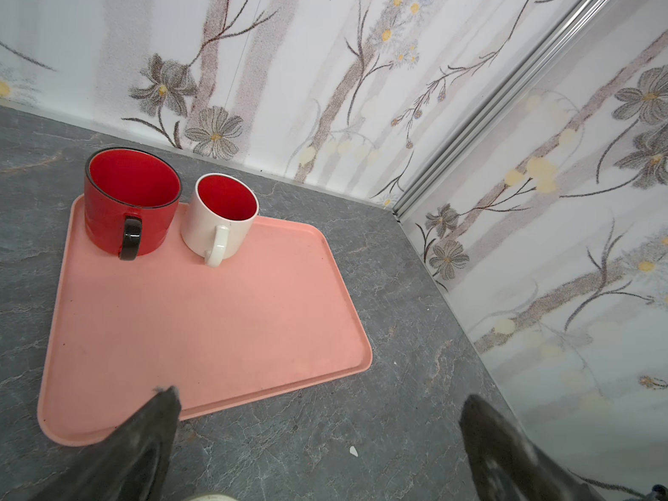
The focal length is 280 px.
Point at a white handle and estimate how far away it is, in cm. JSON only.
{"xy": [214, 255], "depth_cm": 34.2}
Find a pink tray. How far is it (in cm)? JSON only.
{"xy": [242, 332], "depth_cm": 35.8}
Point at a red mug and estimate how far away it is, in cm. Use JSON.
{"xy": [132, 191], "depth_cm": 34.9}
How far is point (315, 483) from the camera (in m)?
0.302
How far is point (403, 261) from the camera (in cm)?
71.2
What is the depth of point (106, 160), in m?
0.307
